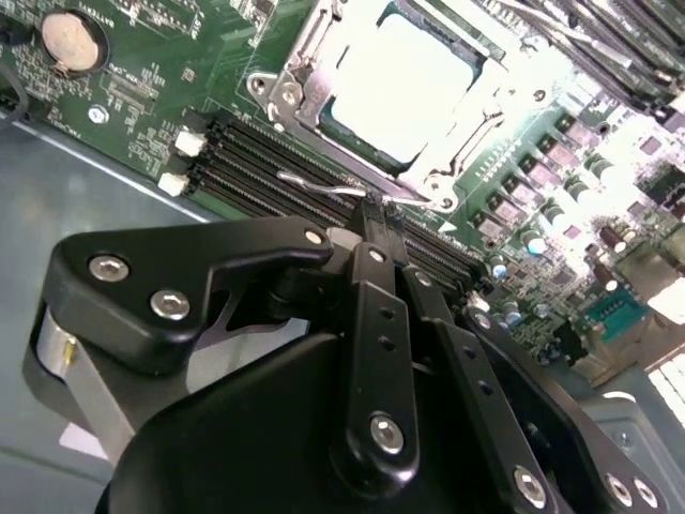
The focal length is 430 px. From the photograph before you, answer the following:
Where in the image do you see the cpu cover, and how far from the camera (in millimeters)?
[396,90], 158 millimeters

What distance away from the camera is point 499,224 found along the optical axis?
0.189m

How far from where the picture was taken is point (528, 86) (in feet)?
0.525

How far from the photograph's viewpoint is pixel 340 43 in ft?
0.495

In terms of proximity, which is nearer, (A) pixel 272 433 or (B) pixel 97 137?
(A) pixel 272 433

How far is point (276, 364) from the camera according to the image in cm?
7.5

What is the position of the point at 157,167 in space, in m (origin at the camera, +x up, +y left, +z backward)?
(0.039, 0.081, -0.188)

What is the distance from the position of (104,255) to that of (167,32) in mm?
120

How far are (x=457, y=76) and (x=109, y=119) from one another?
0.465ft

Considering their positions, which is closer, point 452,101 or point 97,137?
point 452,101

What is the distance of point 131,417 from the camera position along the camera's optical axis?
0.207ft

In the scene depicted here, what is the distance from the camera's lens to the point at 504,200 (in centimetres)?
18.2

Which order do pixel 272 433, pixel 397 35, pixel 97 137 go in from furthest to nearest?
1. pixel 97 137
2. pixel 397 35
3. pixel 272 433

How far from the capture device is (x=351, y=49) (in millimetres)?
152

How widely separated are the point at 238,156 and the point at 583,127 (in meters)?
0.139

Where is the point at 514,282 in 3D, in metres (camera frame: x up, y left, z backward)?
(-0.014, -0.088, -0.214)

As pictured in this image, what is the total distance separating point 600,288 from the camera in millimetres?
214

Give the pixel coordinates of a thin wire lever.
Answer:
(346,191)

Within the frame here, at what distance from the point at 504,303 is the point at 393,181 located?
0.093 metres
